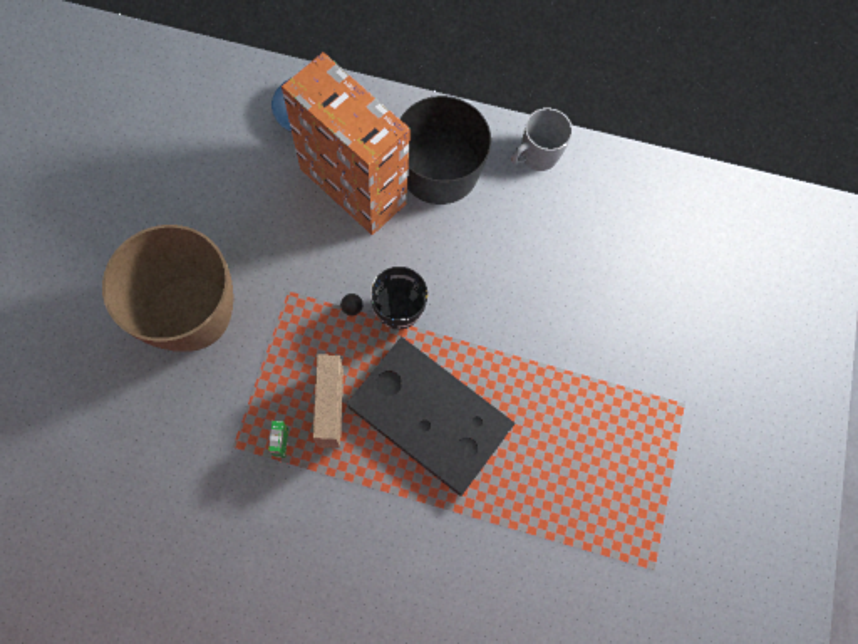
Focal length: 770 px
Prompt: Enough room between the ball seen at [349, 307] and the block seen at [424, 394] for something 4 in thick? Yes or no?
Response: no

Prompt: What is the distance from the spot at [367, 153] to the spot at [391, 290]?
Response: 10 in

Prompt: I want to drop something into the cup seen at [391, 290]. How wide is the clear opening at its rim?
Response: 3 in

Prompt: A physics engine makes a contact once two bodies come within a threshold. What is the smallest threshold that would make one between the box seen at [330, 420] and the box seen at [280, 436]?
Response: 2 in

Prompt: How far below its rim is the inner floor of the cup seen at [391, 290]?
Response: 3 in

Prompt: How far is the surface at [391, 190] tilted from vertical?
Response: 0 degrees

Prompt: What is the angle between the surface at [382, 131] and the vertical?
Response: 90 degrees

